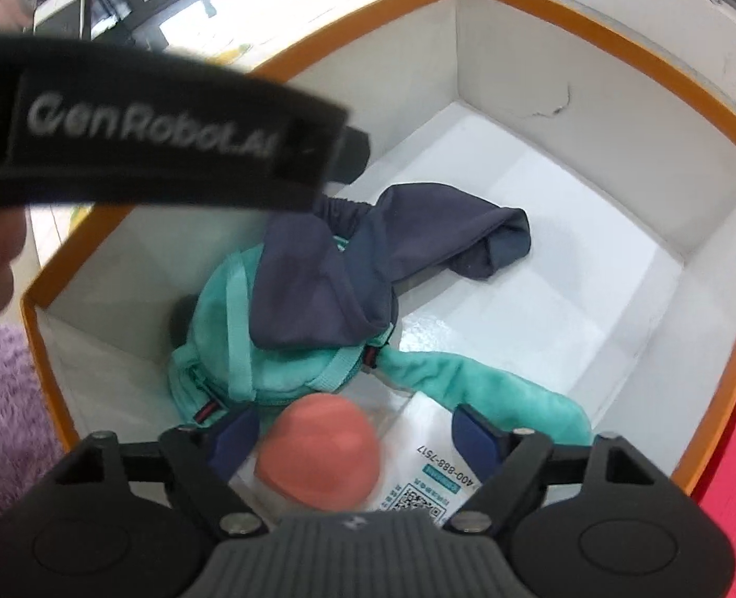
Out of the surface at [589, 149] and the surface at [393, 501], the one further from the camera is the surface at [589, 149].
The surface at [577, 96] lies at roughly 0.180 m from the camera.
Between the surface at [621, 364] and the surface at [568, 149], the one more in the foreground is the surface at [621, 364].
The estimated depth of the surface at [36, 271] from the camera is 0.300 m.
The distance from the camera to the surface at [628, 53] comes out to 0.134 m.
